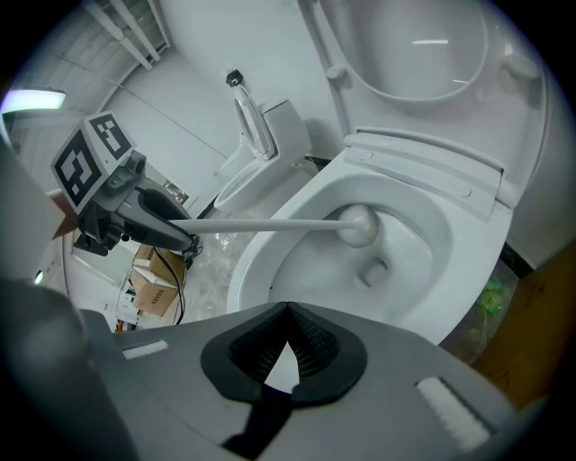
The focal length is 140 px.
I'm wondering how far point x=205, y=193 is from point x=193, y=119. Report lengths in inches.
I get 51.0 in.

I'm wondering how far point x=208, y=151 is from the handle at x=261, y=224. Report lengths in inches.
I get 99.5 in.

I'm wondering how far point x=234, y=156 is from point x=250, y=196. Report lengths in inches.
I get 43.4 in.

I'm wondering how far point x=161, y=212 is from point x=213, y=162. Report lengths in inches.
I get 97.4 in.

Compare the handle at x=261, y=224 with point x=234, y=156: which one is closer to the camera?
That would be the handle at x=261, y=224.

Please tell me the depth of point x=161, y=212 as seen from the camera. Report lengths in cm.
Maybe 16.5 cm.

